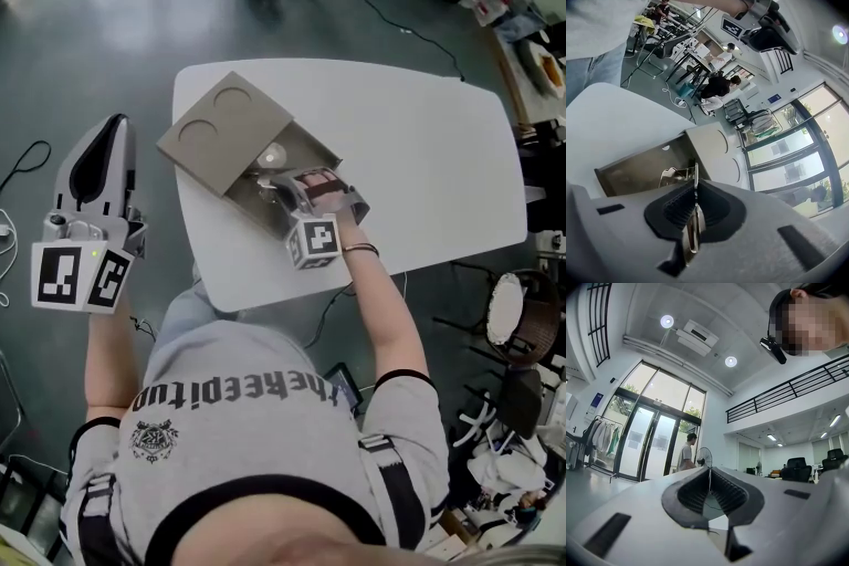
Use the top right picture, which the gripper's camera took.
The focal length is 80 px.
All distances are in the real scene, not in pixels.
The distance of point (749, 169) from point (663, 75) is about 376 centimetres.
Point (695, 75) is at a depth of 144 centimetres.
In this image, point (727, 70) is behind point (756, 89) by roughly 238 centimetres.
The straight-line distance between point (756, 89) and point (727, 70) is 425 centimetres.
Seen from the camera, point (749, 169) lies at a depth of 282 centimetres.
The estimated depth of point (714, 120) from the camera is 235 centimetres.
